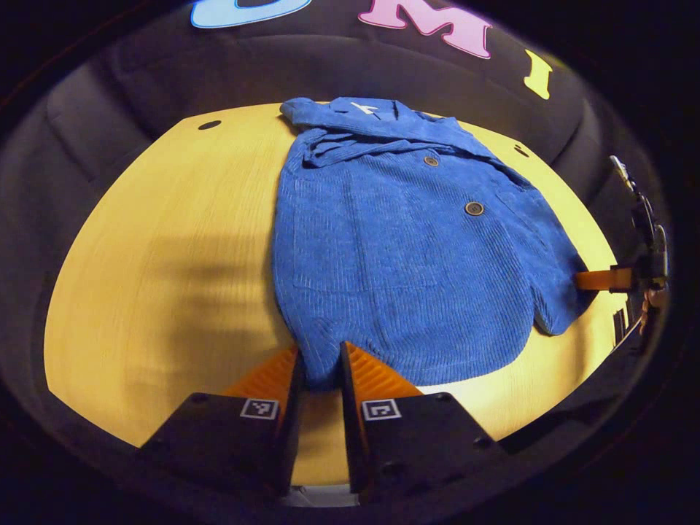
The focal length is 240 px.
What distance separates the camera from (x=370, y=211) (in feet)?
0.766

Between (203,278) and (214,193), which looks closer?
(203,278)

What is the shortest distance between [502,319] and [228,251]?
0.856 feet

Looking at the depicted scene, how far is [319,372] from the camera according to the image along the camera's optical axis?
12.5 cm

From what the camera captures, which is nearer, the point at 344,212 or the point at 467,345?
the point at 467,345

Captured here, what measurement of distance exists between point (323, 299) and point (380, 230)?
3.77 inches

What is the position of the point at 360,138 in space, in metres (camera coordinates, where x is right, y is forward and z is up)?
(0.021, 0.298, 0.207)

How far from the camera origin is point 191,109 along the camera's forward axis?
0.399m

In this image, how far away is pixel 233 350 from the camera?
147mm

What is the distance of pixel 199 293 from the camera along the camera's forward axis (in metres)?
0.168

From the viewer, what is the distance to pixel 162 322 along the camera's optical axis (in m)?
0.147

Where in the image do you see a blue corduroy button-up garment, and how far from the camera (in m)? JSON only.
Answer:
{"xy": [402, 256], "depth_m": 0.204}

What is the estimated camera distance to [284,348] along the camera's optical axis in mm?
153

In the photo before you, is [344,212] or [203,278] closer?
[203,278]

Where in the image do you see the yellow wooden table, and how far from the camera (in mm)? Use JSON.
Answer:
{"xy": [168, 256], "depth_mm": 184}

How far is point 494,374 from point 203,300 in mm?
262

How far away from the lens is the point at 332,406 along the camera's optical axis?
13.1cm

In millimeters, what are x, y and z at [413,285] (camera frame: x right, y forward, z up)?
(53, 188, -21)

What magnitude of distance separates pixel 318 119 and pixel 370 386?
0.379 metres
